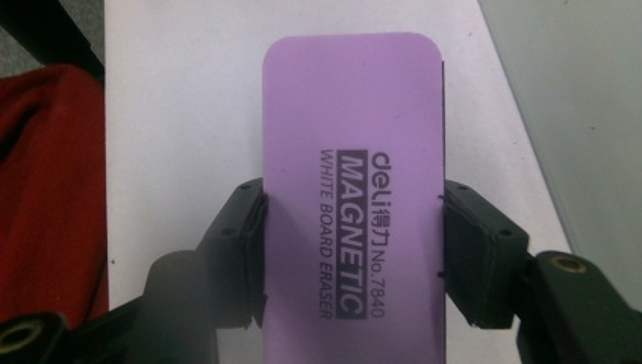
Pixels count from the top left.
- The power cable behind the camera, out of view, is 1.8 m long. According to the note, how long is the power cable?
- 1.8 m
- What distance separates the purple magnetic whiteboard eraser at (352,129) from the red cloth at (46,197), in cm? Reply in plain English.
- Straight-line distance, the purple magnetic whiteboard eraser at (352,129) to the red cloth at (46,197): 23.8cm.
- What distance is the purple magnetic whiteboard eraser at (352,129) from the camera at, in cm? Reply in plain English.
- Relative to the camera, the purple magnetic whiteboard eraser at (352,129) sits at a depth of 8.1cm.
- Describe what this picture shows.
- A black gripper holds a purple deli magnetic whiteboard eraser above a white surface, with red fabric at the left edge.
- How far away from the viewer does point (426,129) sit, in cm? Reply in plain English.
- The camera sees point (426,129) at a depth of 8.0cm.
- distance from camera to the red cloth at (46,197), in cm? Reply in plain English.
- The photo places the red cloth at (46,197) at a depth of 22.0cm.
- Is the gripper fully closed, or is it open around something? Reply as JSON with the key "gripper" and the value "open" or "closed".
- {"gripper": "open"}
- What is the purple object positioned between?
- It is between the two black jaws of the gripper.
